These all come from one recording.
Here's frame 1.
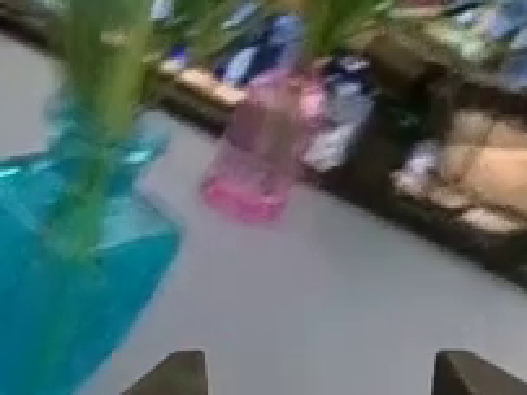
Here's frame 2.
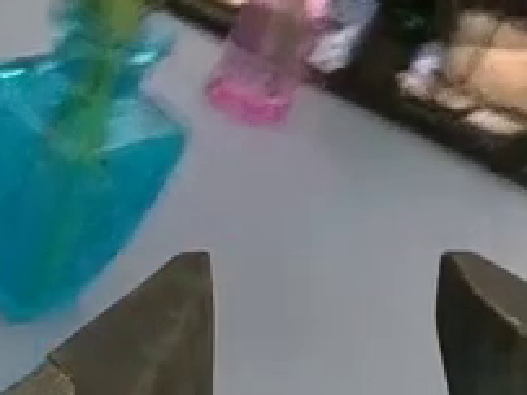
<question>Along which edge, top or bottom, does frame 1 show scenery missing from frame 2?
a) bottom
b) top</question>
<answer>b</answer>
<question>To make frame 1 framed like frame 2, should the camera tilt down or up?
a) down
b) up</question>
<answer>a</answer>
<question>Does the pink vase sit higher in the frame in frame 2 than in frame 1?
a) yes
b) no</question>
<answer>a</answer>
